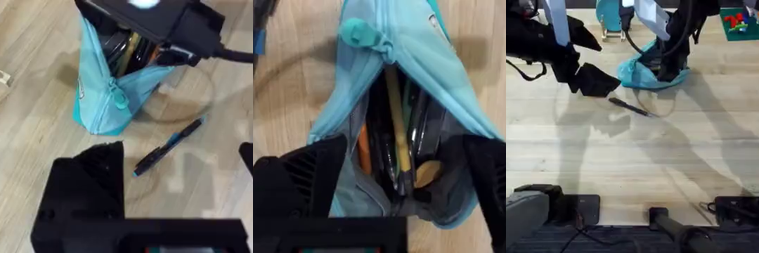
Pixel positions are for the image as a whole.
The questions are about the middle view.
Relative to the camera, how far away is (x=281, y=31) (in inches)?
9.25

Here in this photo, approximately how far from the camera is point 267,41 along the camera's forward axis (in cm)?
23.7

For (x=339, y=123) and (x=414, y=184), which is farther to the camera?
(x=414, y=184)

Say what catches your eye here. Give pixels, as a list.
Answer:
- bag [407, 83]

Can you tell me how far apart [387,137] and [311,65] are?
9.8 centimetres

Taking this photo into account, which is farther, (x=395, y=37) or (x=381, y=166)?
(x=381, y=166)

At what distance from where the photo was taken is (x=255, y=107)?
0.840 feet

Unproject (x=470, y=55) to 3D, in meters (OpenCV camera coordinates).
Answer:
(0.090, -0.070, 0.247)

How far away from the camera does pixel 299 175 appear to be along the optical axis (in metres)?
0.142

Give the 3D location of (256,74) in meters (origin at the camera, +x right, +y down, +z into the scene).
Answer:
(-0.112, -0.048, 0.246)

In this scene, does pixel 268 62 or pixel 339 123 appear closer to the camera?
pixel 339 123

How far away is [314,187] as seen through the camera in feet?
0.458

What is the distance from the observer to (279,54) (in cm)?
24.1

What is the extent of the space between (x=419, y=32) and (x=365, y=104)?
0.076 metres

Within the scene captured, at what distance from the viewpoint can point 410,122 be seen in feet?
0.754

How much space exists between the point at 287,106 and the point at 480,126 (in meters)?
0.180

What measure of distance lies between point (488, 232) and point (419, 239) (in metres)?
0.088

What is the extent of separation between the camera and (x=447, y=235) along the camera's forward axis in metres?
0.315
